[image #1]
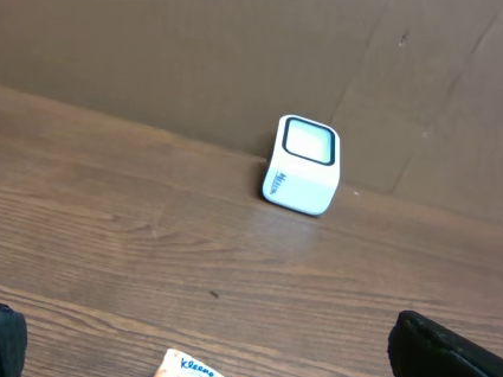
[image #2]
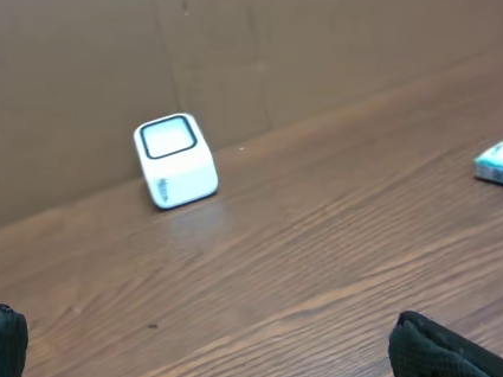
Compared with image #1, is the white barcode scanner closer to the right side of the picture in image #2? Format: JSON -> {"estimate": "no"}
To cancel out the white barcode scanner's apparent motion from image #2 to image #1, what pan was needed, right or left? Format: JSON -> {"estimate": "right"}
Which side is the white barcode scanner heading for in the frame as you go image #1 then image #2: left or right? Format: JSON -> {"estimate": "left"}
